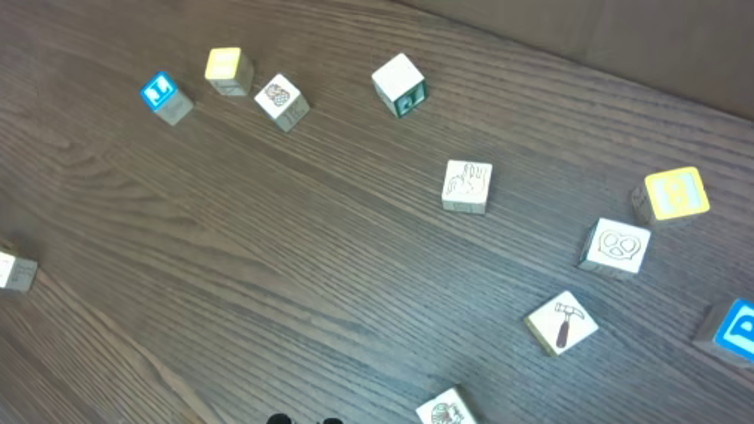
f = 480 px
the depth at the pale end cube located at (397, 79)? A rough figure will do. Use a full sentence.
In camera coordinates, the pale end cube located at (397, 79) has a depth of 37 centimetres.

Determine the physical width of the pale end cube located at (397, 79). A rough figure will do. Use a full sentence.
For the pale end cube located at (397, 79), the width is 3 centimetres.

